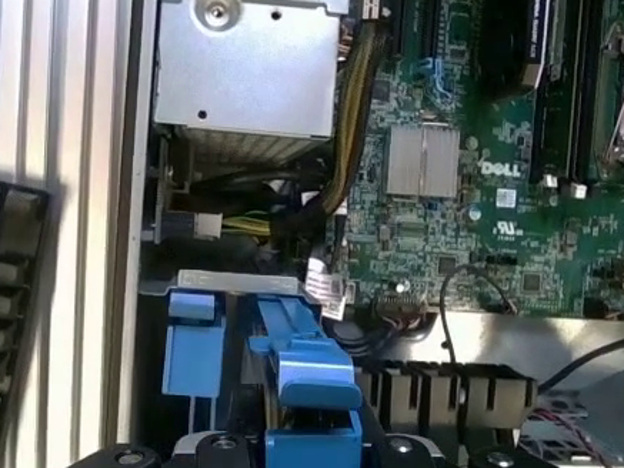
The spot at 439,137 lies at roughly 0.356 m from the camera.
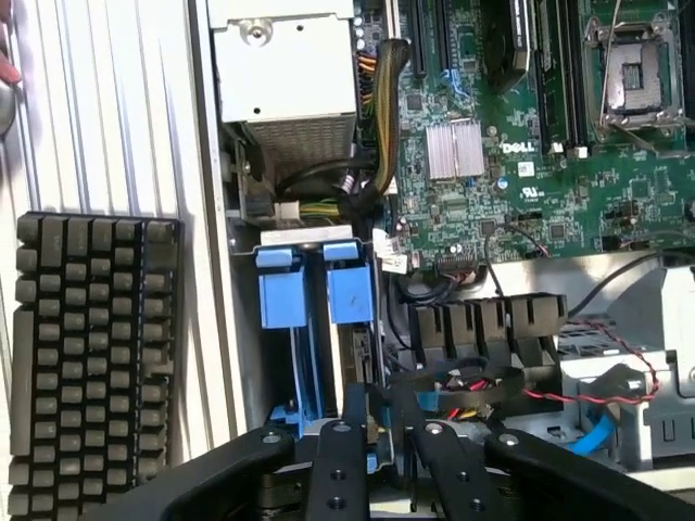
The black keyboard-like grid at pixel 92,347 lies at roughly 0.332 m from the camera.
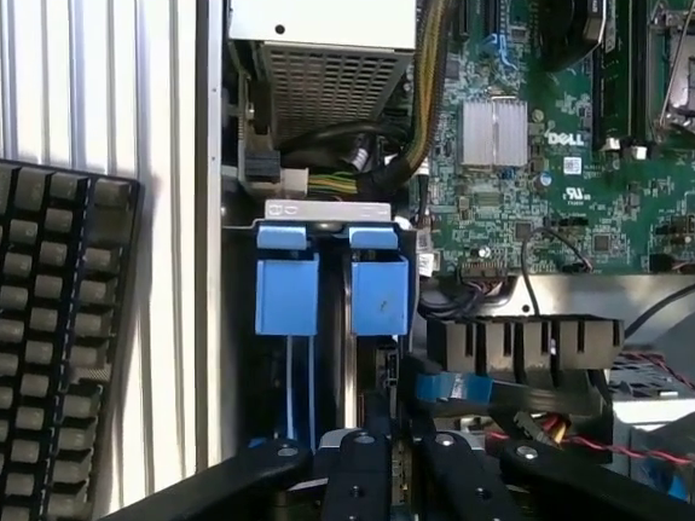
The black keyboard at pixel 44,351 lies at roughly 0.278 m from the camera.
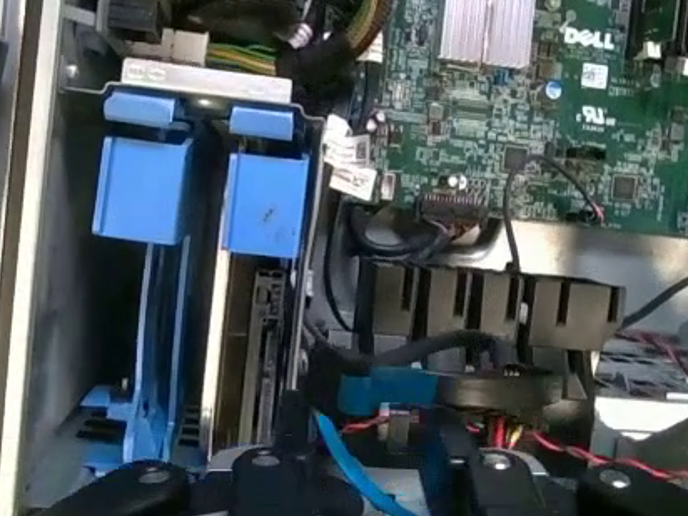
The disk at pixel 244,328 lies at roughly 0.187 m from the camera.
